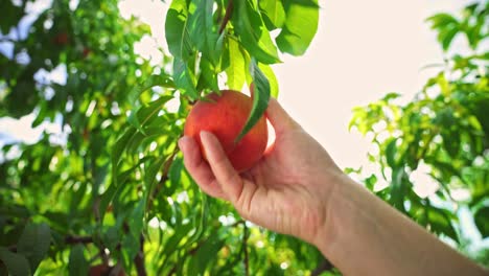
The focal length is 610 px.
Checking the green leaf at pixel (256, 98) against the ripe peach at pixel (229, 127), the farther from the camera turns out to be the ripe peach.
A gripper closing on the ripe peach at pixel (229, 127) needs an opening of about 6.8 centimeters.
